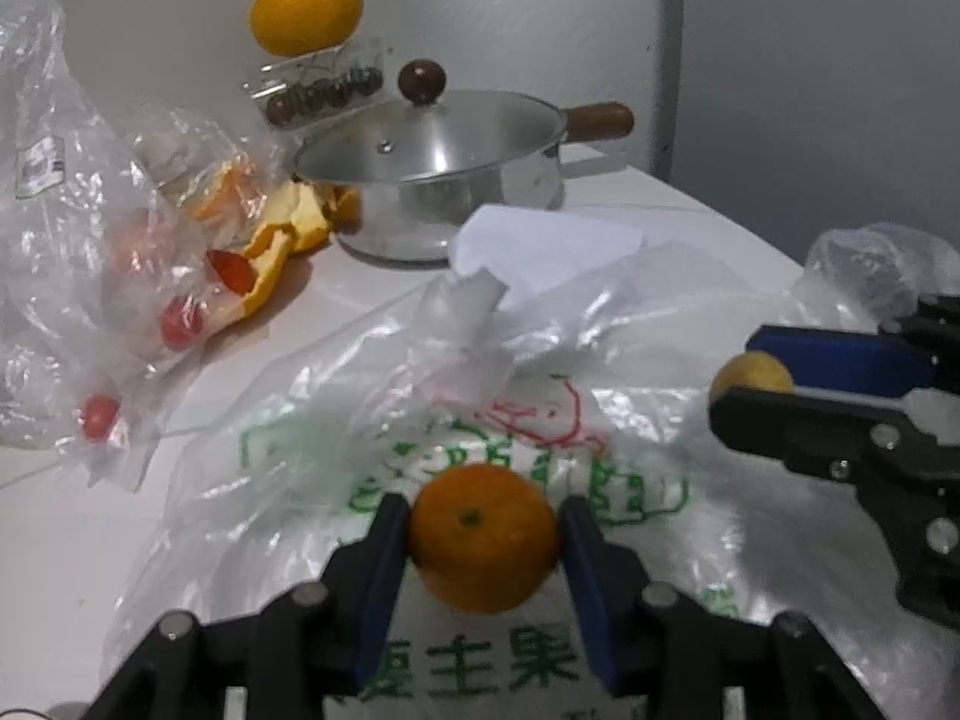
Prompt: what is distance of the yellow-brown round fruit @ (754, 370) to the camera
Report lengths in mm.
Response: 110 mm from the camera.

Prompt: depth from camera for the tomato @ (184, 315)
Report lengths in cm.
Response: 20.8 cm from the camera.

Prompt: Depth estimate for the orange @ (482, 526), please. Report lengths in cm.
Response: That's 10.6 cm.

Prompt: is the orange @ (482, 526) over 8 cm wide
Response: no

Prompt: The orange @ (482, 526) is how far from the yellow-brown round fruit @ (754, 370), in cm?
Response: Roughly 8.3 cm in a straight line.

